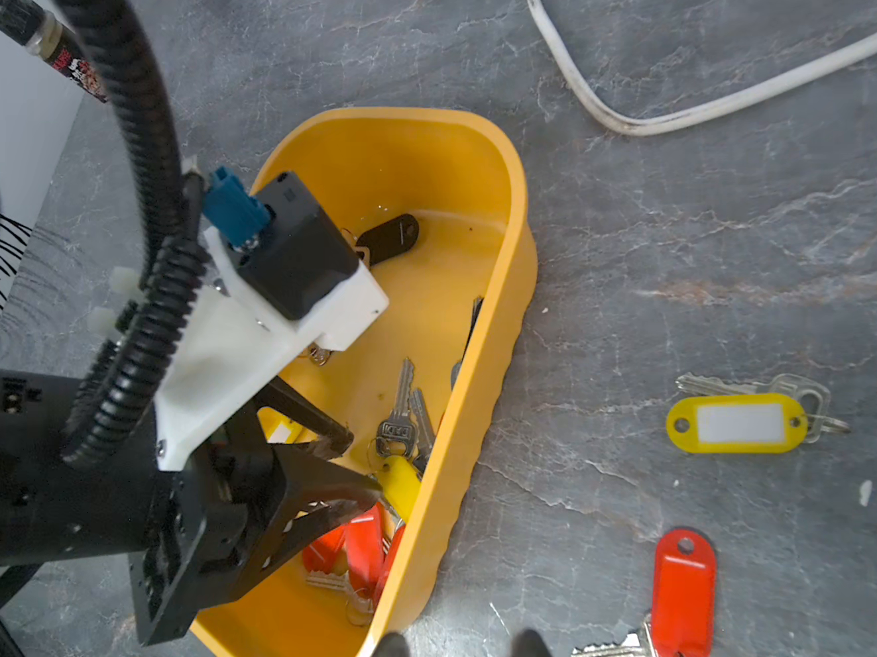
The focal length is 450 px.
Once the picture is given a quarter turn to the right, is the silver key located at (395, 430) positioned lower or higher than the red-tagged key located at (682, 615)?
higher

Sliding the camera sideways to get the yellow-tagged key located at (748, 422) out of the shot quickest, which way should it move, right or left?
left

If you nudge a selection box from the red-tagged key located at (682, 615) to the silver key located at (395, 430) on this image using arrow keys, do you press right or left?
left

